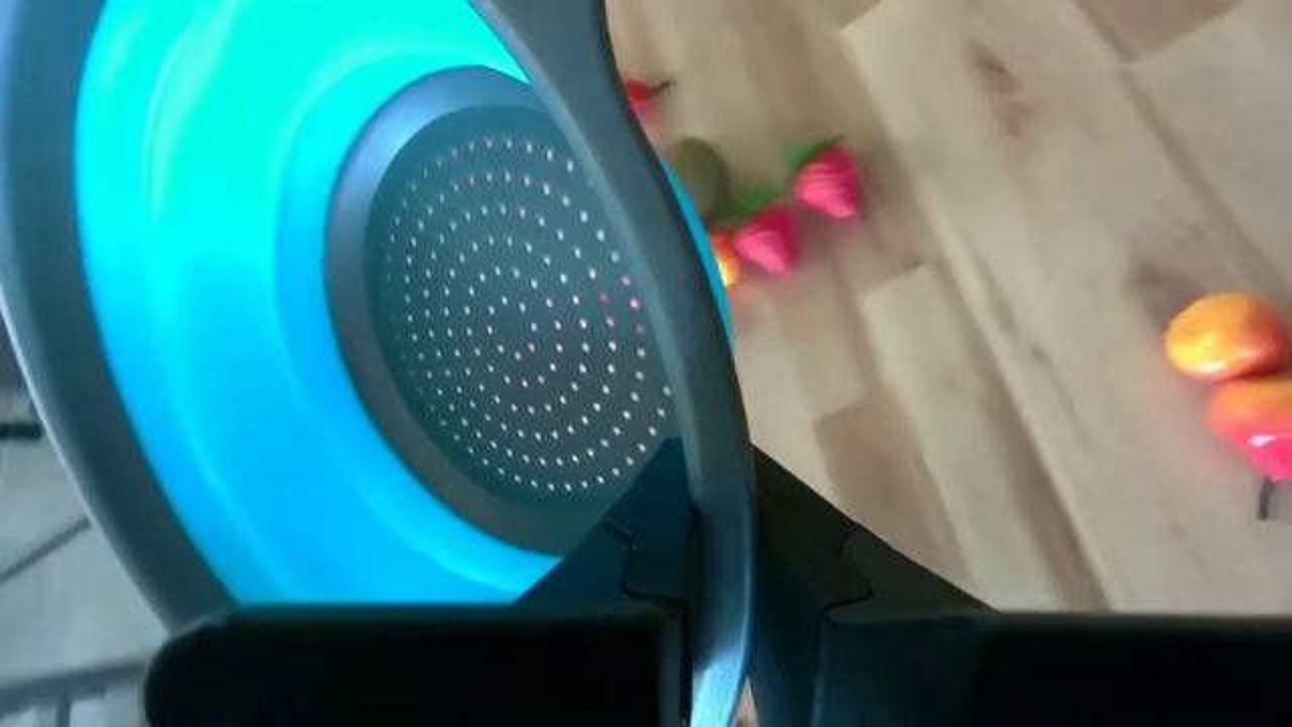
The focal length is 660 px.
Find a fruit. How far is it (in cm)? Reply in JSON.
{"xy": [1226, 344], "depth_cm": 22.4}
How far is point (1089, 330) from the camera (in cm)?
26.9
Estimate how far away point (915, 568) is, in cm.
6.6
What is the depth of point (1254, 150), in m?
0.248
